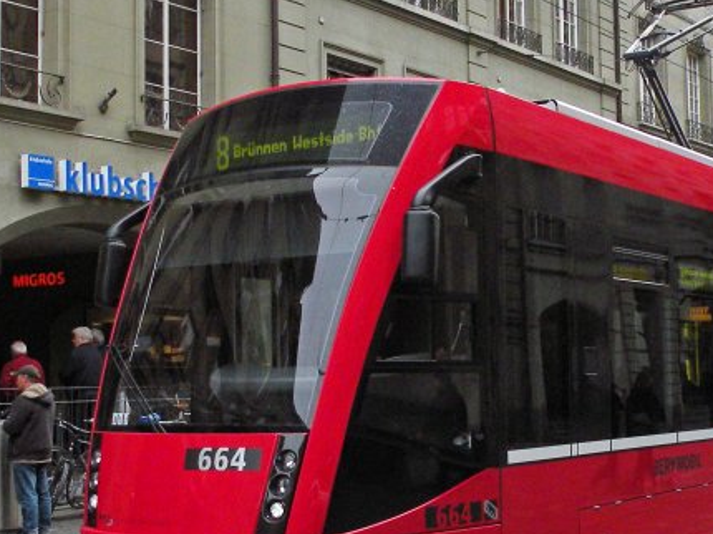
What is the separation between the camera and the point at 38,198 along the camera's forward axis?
1597 cm

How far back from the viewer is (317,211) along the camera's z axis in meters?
6.96

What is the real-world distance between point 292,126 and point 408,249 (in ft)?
3.70

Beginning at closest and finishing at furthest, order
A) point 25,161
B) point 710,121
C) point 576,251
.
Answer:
point 576,251
point 25,161
point 710,121

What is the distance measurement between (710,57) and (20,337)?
55.4ft

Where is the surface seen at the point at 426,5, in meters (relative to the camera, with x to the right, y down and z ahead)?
(1.11, -4.07, 21.75)

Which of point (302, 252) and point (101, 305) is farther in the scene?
point (101, 305)

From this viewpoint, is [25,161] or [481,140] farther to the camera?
[25,161]

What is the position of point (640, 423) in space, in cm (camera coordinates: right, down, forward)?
(182, 100, 874)

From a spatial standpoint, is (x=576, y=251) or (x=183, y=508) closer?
(x=183, y=508)

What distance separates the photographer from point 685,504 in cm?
932

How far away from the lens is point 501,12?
23.4 metres

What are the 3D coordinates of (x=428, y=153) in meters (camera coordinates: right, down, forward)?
(0.37, -0.57, 7.03)

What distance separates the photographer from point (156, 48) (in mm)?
17720

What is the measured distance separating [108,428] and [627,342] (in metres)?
3.31

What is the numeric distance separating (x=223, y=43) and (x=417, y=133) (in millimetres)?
11606

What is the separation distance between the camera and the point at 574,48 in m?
25.5

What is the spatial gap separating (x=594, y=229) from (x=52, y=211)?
29.9 ft

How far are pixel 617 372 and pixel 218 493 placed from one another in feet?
9.73

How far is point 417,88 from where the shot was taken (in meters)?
7.22

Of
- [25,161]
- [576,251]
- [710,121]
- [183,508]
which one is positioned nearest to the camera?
[183,508]

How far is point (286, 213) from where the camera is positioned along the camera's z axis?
23.2ft

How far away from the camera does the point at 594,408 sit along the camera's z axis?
26.9 feet
